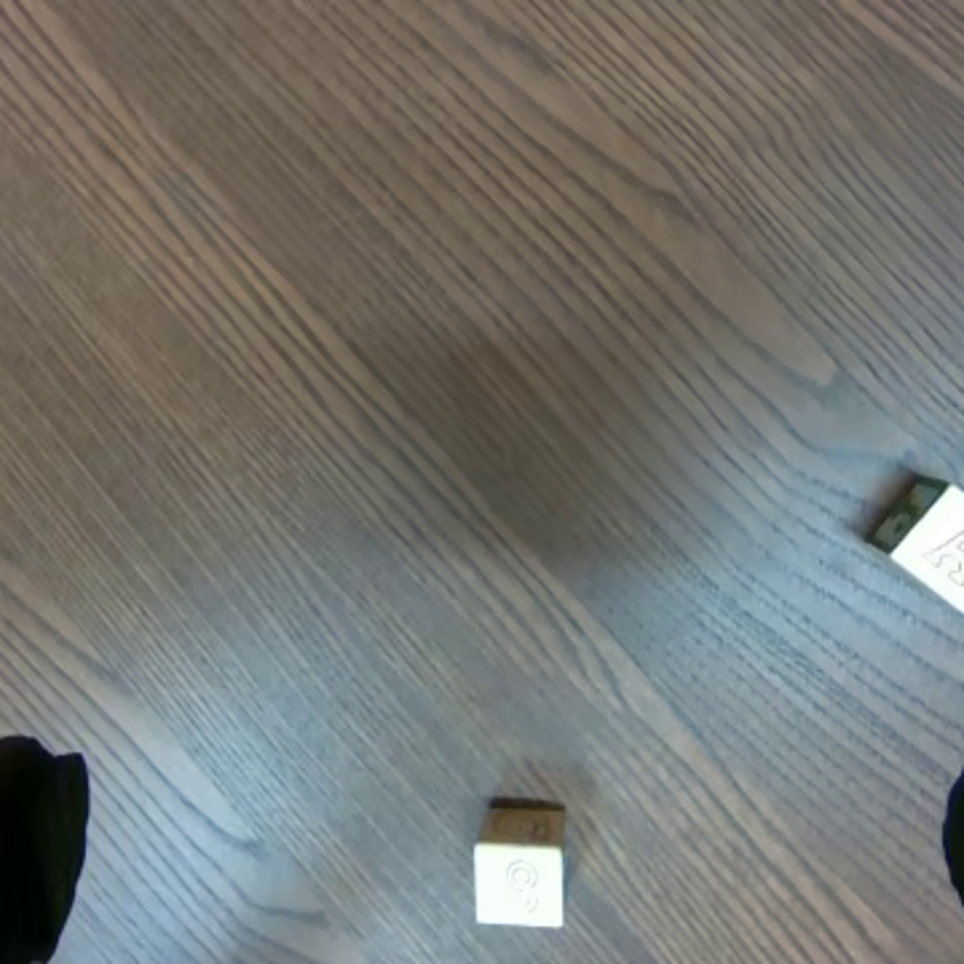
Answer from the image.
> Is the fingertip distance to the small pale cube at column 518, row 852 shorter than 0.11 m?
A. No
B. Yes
A.
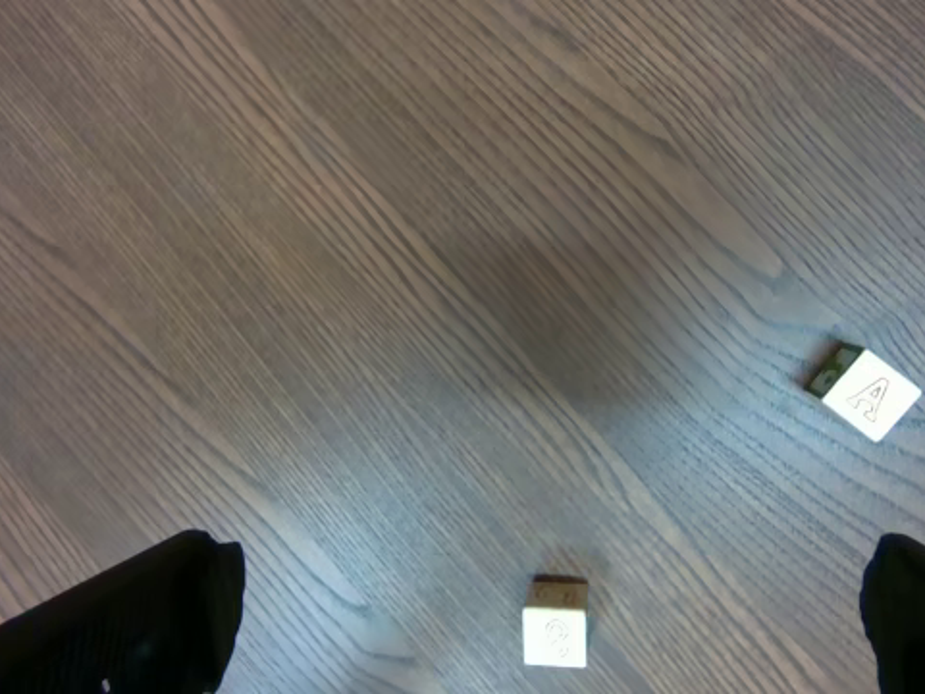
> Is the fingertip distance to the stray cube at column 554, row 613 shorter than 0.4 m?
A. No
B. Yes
B.
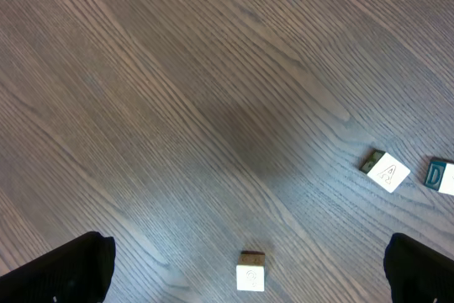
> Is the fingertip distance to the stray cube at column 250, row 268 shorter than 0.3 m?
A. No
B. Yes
B.
